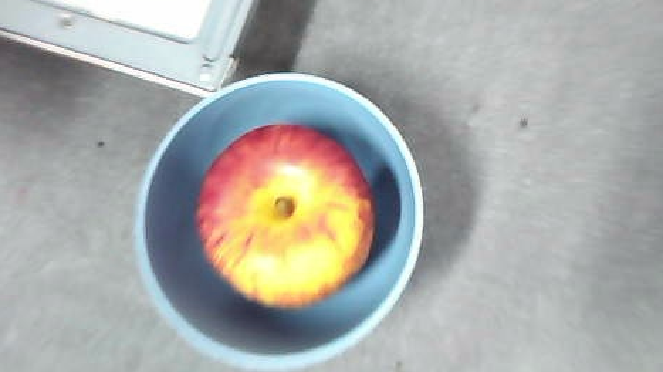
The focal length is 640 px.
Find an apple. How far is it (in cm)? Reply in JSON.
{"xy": [286, 216], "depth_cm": 25.8}
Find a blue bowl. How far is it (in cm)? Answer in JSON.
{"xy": [242, 332], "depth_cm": 28.1}
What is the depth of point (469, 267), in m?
0.309
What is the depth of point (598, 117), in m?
0.308
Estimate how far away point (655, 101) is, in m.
0.305
